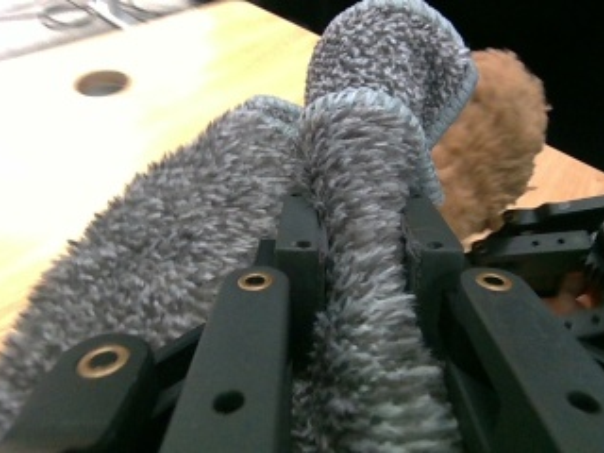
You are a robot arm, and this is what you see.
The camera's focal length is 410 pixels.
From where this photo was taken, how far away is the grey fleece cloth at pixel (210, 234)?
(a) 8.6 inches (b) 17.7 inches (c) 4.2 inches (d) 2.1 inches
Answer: (c) 4.2 inches
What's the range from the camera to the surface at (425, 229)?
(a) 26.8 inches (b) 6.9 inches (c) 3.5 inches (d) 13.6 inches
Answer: (c) 3.5 inches
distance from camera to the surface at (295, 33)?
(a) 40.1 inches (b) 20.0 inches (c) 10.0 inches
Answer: (b) 20.0 inches
